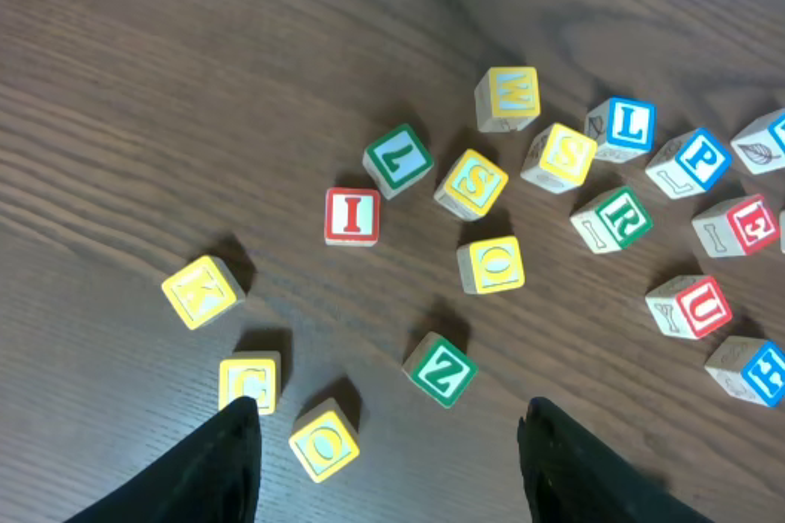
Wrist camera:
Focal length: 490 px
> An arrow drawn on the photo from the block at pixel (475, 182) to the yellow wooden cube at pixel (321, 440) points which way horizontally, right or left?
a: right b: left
b: left
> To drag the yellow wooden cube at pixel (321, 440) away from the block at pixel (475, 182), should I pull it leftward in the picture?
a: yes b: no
a: yes
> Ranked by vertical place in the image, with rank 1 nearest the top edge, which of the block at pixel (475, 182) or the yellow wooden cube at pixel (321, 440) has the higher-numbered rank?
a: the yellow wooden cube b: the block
a: the yellow wooden cube
